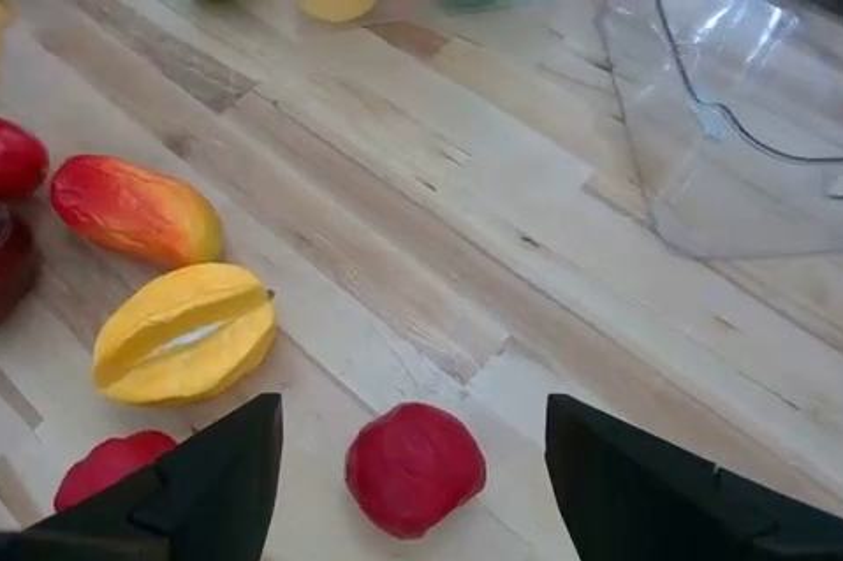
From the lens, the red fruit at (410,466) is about 254 mm away.
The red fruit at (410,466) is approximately 61 mm in width.
